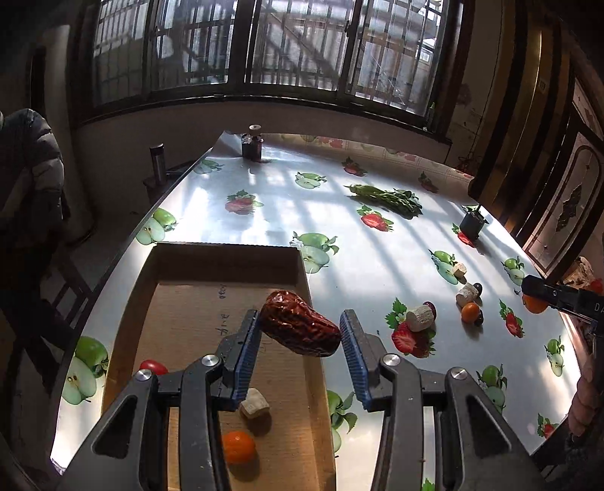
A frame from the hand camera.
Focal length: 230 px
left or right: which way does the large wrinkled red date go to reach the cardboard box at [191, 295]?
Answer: left
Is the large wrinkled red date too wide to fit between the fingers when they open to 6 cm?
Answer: No
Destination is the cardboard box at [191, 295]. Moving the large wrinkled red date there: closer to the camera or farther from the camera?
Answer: farther
